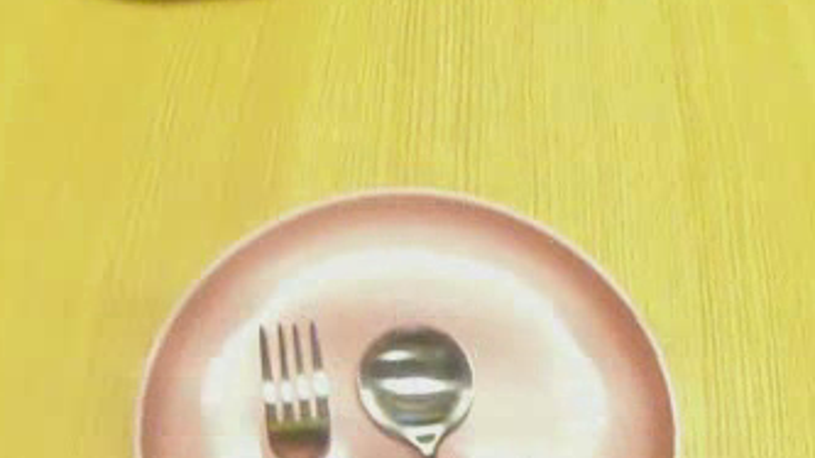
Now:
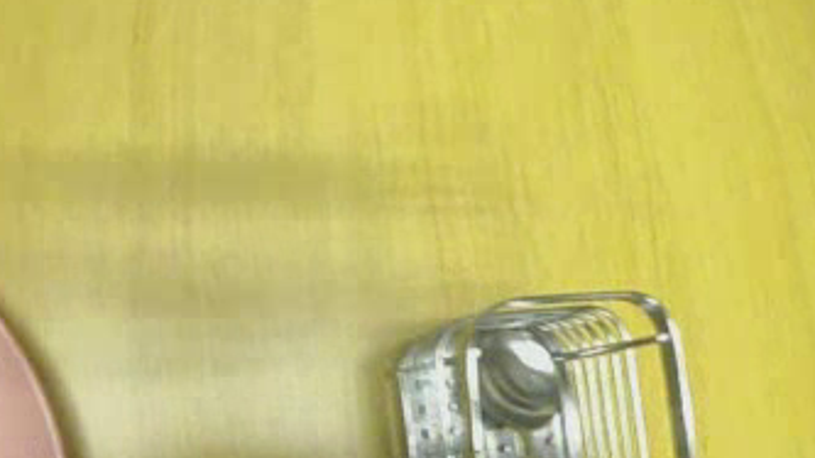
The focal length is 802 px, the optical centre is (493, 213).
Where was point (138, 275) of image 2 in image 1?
[708, 273]
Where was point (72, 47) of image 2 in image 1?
[627, 86]
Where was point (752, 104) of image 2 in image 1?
out of view
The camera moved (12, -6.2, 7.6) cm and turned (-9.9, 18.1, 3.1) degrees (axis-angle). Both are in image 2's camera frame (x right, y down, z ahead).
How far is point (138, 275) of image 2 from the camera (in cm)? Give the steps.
In image 1: (708, 273)
Lens distortion: too large to triangulate
Depth: about 29.0 cm
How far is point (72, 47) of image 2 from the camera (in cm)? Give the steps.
In image 1: (627, 86)
Lens distortion: too large to triangulate
Depth: about 30.9 cm
